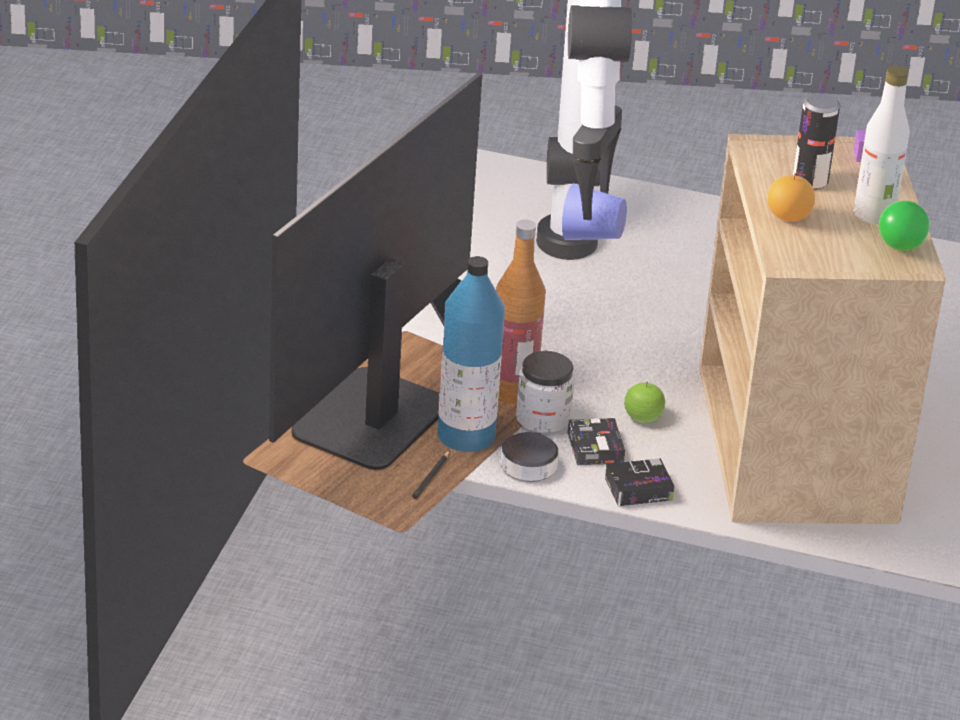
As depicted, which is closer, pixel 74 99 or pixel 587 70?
pixel 587 70

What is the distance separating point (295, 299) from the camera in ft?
12.29

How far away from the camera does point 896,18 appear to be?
21.142ft

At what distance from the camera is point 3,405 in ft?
17.43

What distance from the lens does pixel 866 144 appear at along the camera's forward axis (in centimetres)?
380.1

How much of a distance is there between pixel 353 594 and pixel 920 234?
154.2 cm

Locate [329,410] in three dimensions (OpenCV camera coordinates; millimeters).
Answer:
(-229, 77, 4109)

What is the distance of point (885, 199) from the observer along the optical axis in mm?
3827

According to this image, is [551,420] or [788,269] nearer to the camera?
[788,269]

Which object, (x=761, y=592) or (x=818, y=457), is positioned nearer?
(x=818, y=457)

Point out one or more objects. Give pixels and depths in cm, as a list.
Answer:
- box [639, 482]: 397.5 cm

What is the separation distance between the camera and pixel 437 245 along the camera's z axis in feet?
13.47

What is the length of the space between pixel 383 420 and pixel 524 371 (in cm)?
22.5

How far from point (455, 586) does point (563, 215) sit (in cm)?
113.0

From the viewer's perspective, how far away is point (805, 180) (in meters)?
3.82

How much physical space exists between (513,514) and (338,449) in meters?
1.14

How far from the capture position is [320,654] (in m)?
4.76

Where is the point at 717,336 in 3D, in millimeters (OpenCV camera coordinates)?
(361, -36, 4108)
